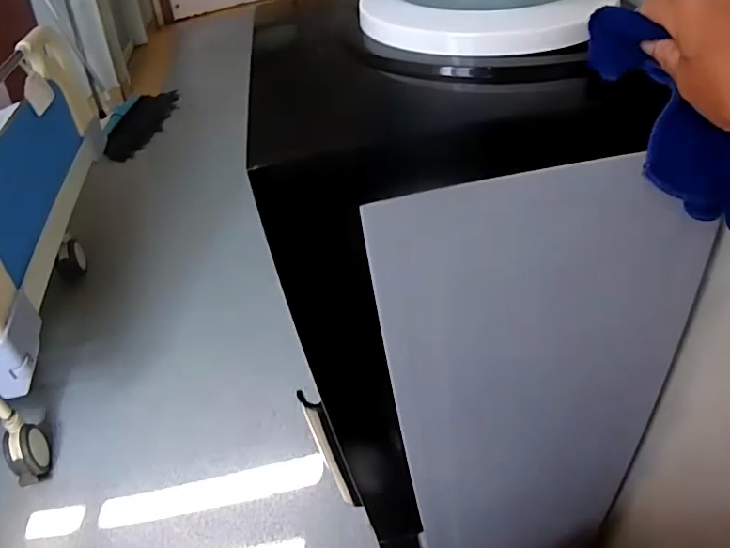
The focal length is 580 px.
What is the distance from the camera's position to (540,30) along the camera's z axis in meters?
0.329

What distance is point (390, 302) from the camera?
344mm

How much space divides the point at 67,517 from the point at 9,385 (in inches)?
14.99

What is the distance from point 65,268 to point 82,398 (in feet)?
2.103

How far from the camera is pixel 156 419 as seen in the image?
1401mm

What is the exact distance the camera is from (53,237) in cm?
122.0

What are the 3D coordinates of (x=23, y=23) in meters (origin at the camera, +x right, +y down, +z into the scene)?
(-1.737, -1.200, 2.306)

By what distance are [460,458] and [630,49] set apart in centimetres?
37.3

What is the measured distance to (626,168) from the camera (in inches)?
12.24

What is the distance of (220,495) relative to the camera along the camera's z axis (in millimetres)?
1199

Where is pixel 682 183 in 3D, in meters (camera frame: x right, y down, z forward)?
(0.177, -0.051, 0.287)

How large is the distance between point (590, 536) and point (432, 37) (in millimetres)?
750

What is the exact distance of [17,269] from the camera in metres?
1.064

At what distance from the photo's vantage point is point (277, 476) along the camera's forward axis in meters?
1.257

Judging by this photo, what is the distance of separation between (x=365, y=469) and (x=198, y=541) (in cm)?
85.5

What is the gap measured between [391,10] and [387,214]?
0.173m

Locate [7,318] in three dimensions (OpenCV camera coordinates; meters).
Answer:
(-0.707, 0.088, 0.977)

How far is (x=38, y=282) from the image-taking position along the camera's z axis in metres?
1.124
